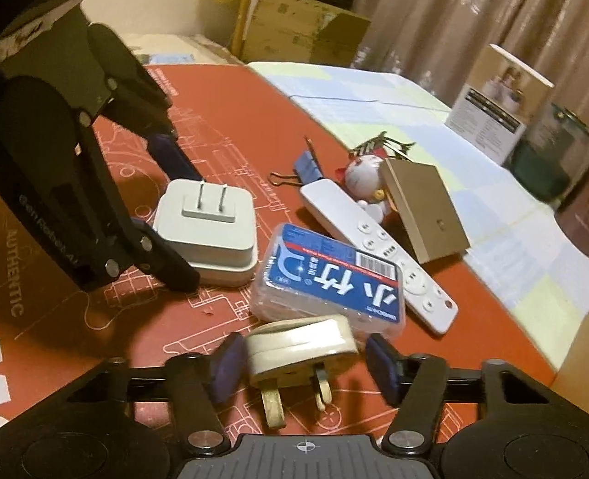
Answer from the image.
* **the point at (445, 61) rearward offset from the point at (436, 394):** 128 cm
* **the point at (108, 64) rearward offset from the point at (414, 465):** 10 cm
* **the point at (27, 309) rearward offset from the point at (45, 125):** 4 cm
* **the point at (207, 20) depth (from camera):** 145 cm
* **3D dist the point at (45, 125) to the point at (436, 394):** 15 cm
* **distance the point at (414, 465) to the point at (445, 61):** 171 cm
* **distance from the point at (108, 64) to the point at (27, 309):** 14 cm
